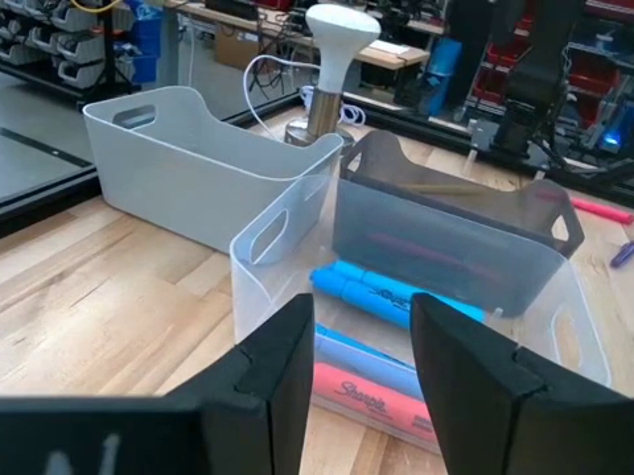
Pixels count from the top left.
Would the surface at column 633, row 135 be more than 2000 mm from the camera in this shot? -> yes
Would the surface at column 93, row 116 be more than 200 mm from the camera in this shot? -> yes
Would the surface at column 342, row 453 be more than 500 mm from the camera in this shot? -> no
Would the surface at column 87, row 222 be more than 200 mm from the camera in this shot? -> yes
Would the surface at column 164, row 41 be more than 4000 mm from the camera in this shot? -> no
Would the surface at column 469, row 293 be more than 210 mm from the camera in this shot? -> yes
